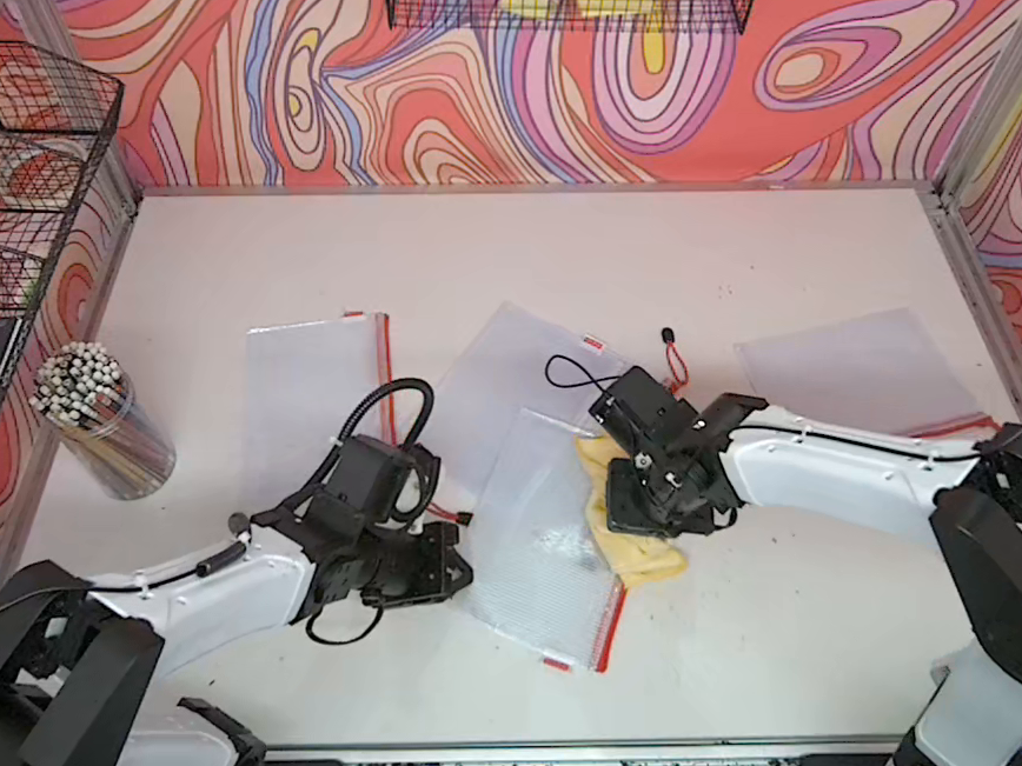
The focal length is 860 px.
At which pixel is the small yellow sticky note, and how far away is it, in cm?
(531, 2), 83.9 cm
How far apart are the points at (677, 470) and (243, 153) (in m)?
0.81
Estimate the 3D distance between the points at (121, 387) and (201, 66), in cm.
47.0
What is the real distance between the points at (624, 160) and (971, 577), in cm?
84.2
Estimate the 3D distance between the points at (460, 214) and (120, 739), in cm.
87.2
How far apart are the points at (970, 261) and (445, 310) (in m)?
0.74
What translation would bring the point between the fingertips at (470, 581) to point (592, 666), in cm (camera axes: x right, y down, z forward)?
11.8, 6.5, -4.4
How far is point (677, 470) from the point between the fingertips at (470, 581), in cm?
30.8
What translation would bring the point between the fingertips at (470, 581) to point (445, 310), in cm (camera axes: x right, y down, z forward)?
-3.9, -26.3, 22.7
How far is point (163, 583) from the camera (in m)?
0.52
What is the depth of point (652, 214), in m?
1.26
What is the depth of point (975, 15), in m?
1.07
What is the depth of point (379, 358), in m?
1.05
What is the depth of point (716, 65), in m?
1.12
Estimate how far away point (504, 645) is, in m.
0.84
